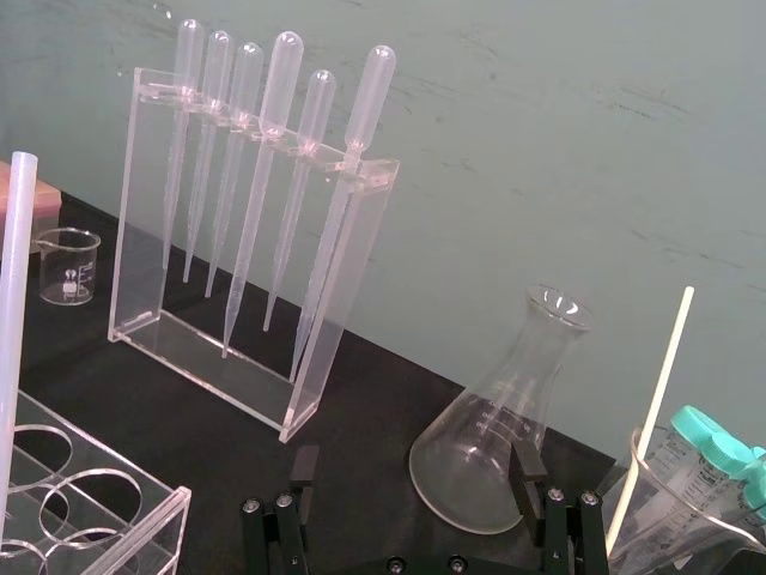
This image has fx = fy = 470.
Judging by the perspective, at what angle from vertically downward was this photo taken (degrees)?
66 deg
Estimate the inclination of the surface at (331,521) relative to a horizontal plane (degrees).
0 deg
